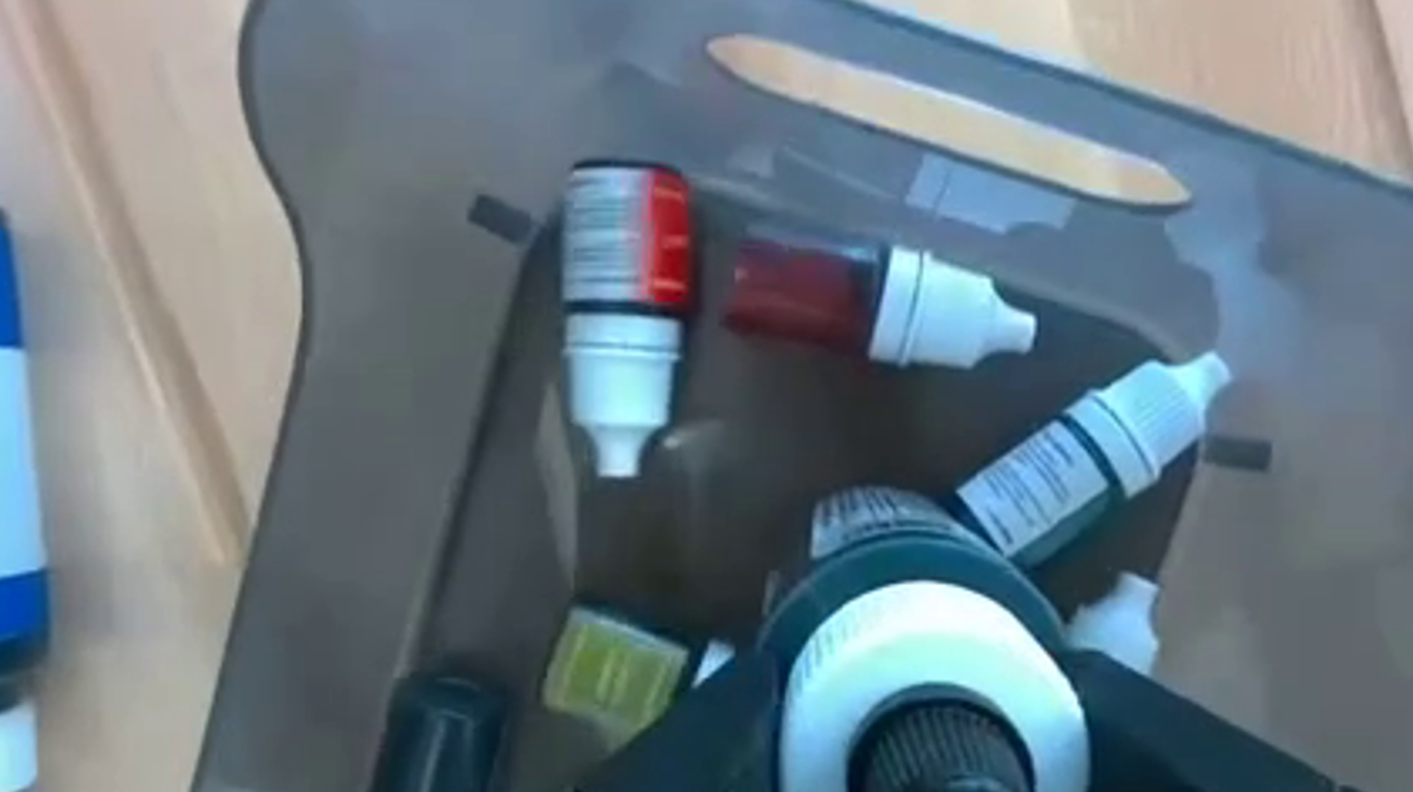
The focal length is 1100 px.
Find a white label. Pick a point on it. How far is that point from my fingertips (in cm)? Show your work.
Where the fingertips would meet: at (944, 717), depth ≈ 10.9 cm
White label: at (1038, 484), depth ≈ 16.8 cm
Ahead = object depth - fingertip depth = 16.8 - 10.9 = 5.9 cm
Right of the fingertips ≈ 2.0 cm
Down from the fingertips ≈ -2.6 cm
Total distance = √(ahead² + right² + down²) = √(5.9² + 2.0² + (-2.6)²) = 6.8 cm
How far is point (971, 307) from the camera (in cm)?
17.2
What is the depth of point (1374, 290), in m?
0.187
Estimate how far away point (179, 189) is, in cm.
18.3
